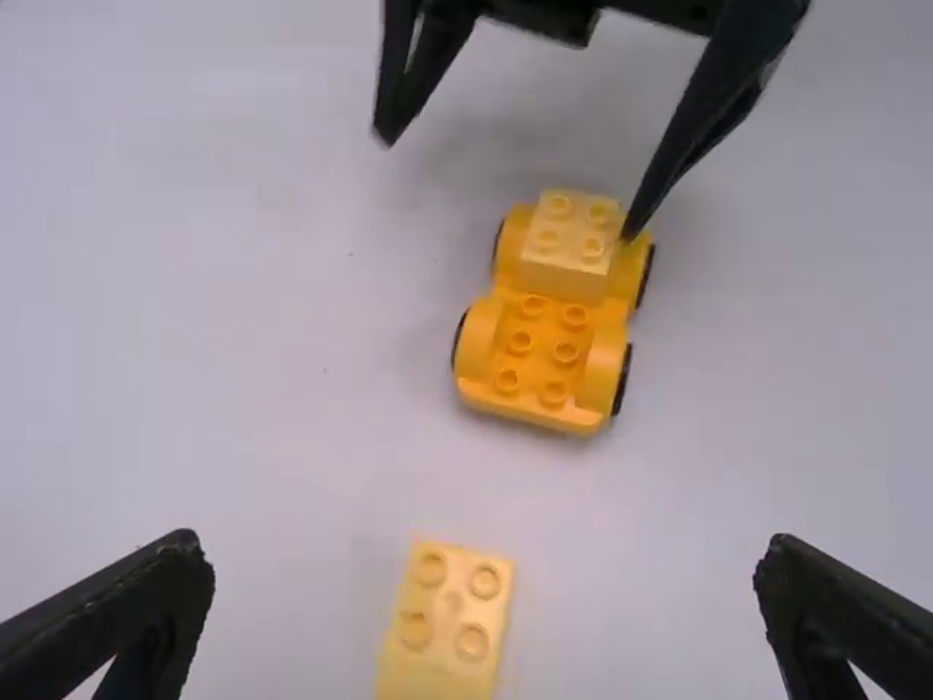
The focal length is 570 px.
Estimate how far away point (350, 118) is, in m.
0.303
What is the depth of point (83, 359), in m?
0.235
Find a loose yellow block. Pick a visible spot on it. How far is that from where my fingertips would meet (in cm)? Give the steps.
Where the fingertips would meet: pixel (481, 562), depth ≈ 9.5 cm
Loose yellow block: pixel (445, 620), depth ≈ 15.7 cm
Ahead = object depth - fingertip depth = 15.7 - 9.5 = 6.2 cm
Right of the fingertips ≈ -1.0 cm
Down from the fingertips ≈ 3.9 cm
Distance = sqrt(ahead^2 + right^2 + down^2) = sqrt(6.2^2 + (-1.0)^2 + 3.9^2) = 7.4 cm
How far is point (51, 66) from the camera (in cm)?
34.4
